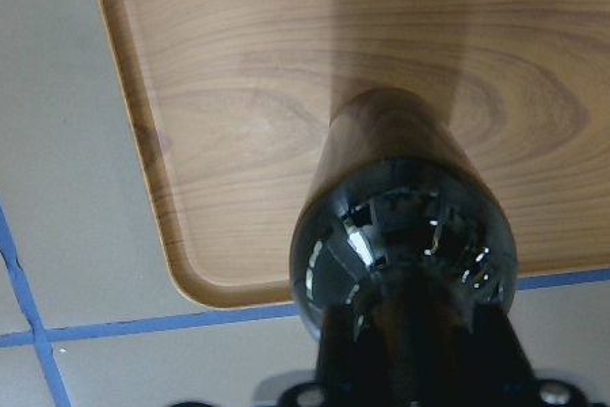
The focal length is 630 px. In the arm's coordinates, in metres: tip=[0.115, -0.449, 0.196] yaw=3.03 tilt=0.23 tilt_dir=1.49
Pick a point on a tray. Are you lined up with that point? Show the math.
Tray: pixel (537, 7)
Where the gripper would land: (383, 104)
Error right in the image ~ 0.082 m
Error up in the image ~ 0.053 m
Image right, in the arm's axes = (cos(yaw), sin(yaw)) = (cos(3.03), sin(3.03)) = (-0.994, 0.111)
Image up, in the arm's axes = (-sin(yaw), cos(yaw)) = (-0.111, -0.994)
Move = error right * image right + error up * image up = 0.082 * (-0.994, 0.111) + 0.053 * (-0.111, -0.994) = (-0.087, -0.044) m
Target = tip + move = (0.115, -0.449) + (-0.087, -0.044) = (0.028, -0.493) m
Length of the move = sqrt((-0.087)**2 + (-0.044)**2) = 0.097 m
Lined up (within 0.02 m)? 0.097 >= 0.02, so no
